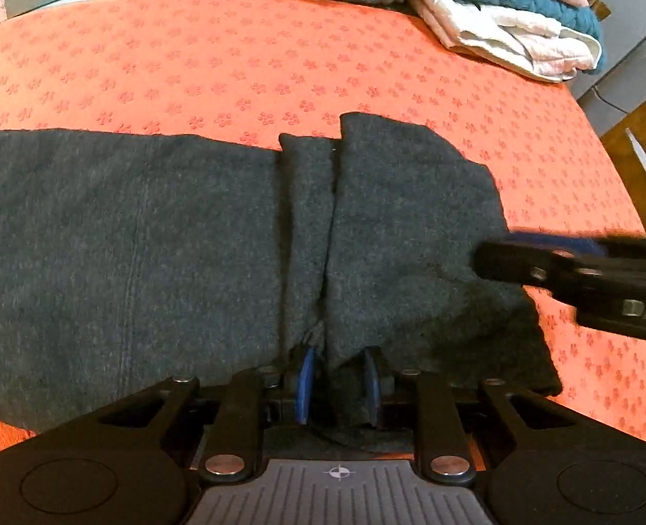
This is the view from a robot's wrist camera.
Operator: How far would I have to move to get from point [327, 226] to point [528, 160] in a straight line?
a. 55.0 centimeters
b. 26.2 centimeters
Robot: b. 26.2 centimeters
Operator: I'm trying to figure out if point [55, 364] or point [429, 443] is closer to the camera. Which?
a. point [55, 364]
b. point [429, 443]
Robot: b. point [429, 443]
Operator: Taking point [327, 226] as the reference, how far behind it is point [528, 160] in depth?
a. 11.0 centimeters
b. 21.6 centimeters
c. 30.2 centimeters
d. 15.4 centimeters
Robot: d. 15.4 centimeters
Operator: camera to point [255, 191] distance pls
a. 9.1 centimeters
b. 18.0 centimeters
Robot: b. 18.0 centimeters
